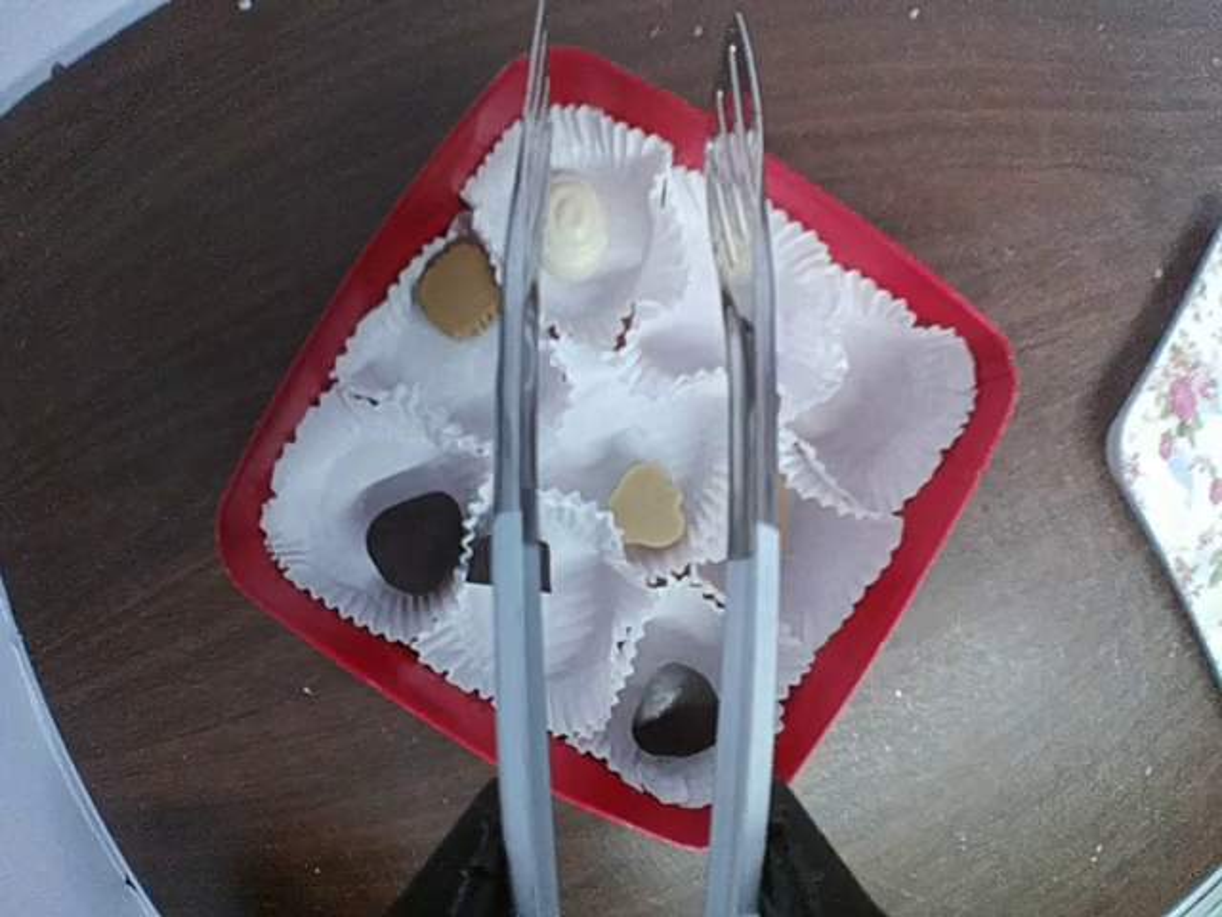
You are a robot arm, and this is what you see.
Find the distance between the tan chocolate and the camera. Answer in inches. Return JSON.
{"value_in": 8.1}
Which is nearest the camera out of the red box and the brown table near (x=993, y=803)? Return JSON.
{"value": "red box"}
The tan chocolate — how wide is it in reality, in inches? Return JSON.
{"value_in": 0.9}
